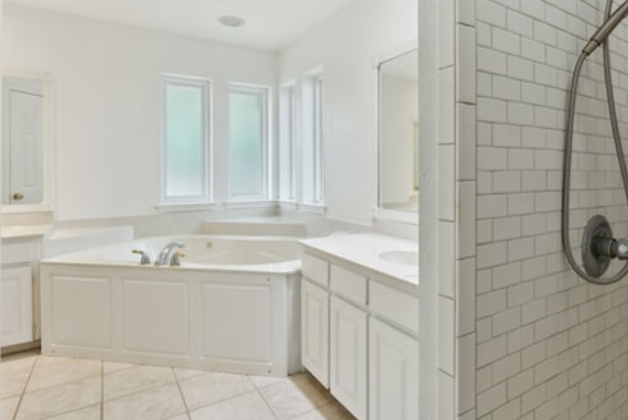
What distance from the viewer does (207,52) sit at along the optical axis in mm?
4095

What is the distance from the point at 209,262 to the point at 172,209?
0.73 metres

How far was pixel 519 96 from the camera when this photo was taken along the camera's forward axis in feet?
2.72

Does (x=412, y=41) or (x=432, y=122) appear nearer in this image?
(x=432, y=122)

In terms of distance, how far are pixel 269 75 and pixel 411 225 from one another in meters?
2.74

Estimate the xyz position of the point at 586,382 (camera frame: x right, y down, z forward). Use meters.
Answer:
(0.79, 0.50, 1.04)

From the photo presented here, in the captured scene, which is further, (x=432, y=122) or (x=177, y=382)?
(x=177, y=382)

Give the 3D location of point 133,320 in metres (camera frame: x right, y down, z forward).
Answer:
(-1.16, 0.72, 2.94)

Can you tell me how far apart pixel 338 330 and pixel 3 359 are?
252 centimetres

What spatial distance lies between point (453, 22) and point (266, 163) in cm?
388

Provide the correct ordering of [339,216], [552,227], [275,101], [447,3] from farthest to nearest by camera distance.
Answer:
[275,101] → [339,216] → [552,227] → [447,3]

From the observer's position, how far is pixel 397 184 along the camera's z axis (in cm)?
255

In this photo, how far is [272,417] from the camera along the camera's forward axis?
7.24 feet

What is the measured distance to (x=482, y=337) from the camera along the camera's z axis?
829mm

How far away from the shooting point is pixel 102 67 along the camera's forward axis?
377 cm

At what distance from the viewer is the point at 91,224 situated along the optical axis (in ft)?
12.6

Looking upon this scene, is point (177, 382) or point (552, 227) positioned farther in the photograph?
point (177, 382)

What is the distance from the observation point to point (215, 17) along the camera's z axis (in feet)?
11.4

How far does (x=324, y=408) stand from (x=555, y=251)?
1.71 m

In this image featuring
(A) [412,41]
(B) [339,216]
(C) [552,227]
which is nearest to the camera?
(C) [552,227]

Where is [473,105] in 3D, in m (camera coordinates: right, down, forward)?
(0.34, -0.22, 0.76)

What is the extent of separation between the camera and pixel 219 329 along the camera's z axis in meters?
2.71

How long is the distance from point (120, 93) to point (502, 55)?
381cm
